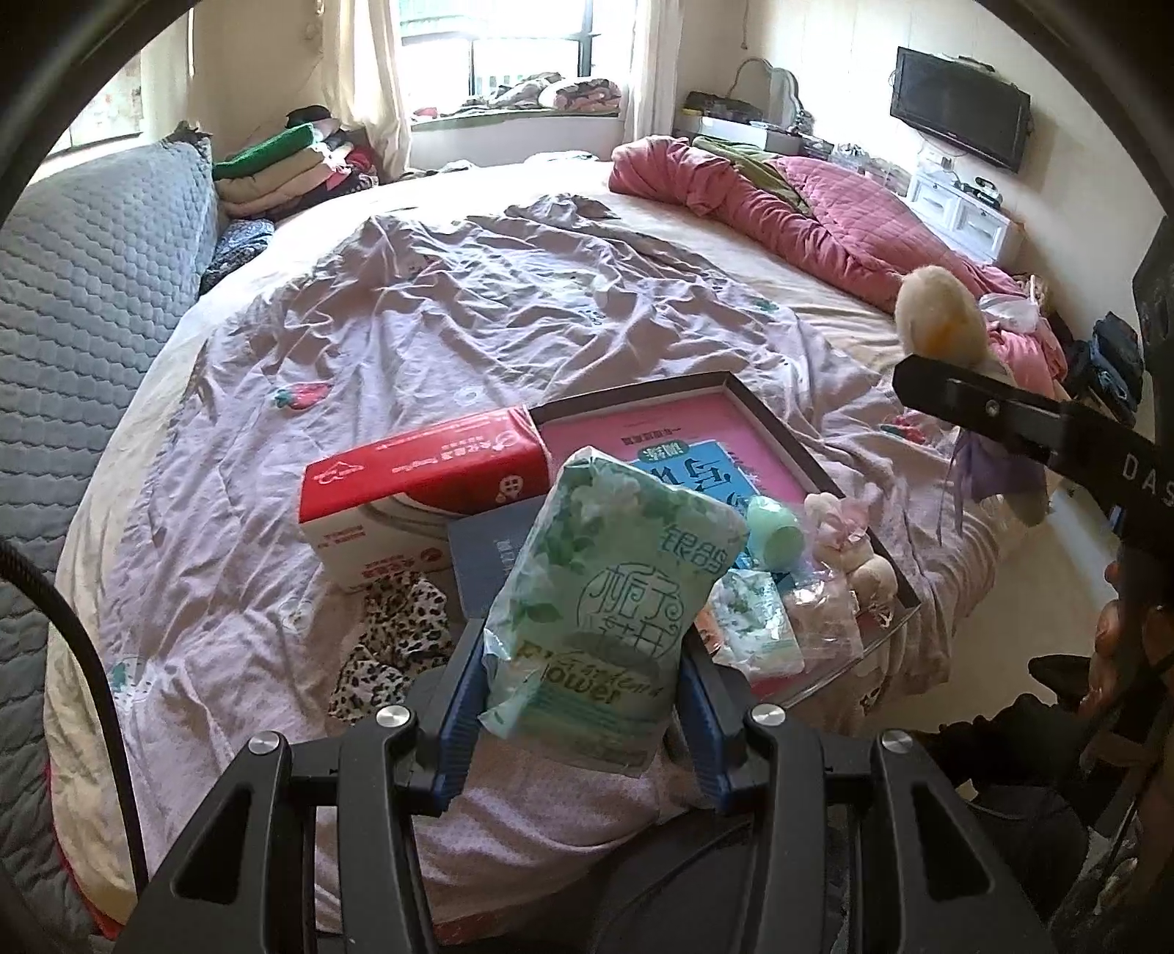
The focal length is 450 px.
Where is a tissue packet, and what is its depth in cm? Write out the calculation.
Pixel: (621, 558)
Endpoints: (509, 576), (679, 649)
Size in the image = √((679 - 509)² + (649 - 576)²) = 185 px
Real size ≈ 4.5 cm
Depth = focal length × real size / size in the image = 450 × 4.5 / 185 = 10.9 cm
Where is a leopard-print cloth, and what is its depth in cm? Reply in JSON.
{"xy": [405, 641], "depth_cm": 24.4}
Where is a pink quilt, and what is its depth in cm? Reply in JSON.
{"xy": [862, 243], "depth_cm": 65.8}
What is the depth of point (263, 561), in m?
0.318
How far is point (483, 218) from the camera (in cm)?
77.3
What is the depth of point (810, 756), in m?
0.063
